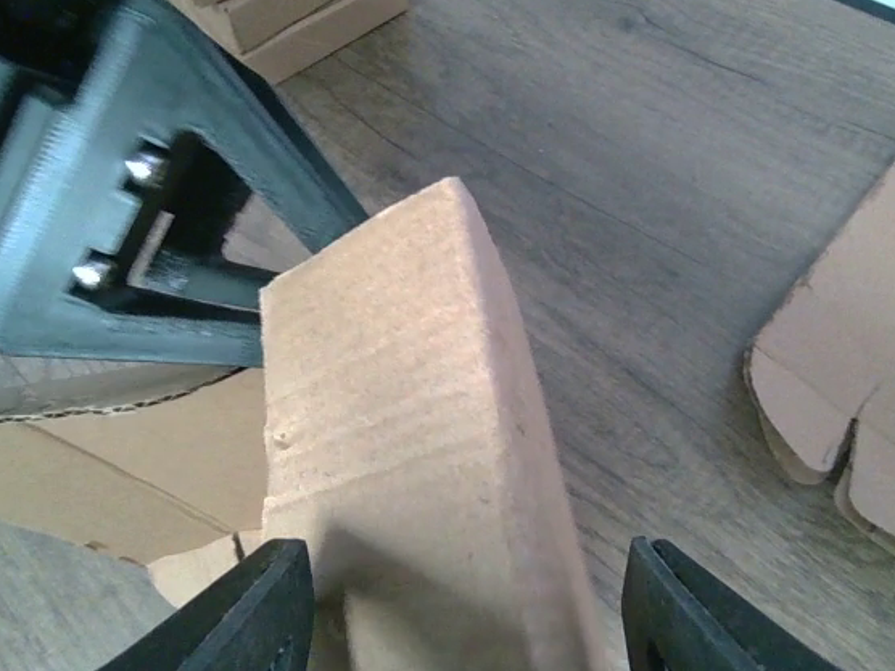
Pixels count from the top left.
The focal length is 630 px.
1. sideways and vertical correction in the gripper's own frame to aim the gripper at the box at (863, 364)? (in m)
right by 0.199 m, down by 0.067 m
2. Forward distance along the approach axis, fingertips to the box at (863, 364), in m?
0.210 m
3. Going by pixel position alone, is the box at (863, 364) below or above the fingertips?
above
